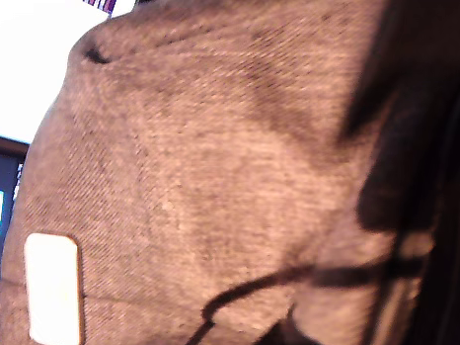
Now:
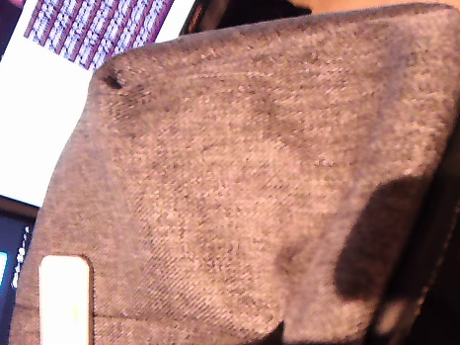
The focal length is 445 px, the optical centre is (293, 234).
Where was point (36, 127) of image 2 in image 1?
[14, 55]
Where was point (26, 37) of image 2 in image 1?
out of view
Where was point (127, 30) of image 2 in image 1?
out of view
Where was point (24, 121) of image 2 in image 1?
[1, 49]
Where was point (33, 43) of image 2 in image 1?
out of view
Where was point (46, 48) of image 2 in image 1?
out of view
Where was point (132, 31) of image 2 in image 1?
out of view
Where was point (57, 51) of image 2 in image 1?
out of view
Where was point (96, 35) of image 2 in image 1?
out of view
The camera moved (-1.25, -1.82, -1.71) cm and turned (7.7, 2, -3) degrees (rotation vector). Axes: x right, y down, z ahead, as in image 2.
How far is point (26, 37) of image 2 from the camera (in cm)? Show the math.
Match in image 1: out of view, so can't triangulate
Depth by eye ≈ 42.6 cm
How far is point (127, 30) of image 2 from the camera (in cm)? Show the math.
Match in image 1: out of view, so can't triangulate
Depth by eye ≈ 47.2 cm
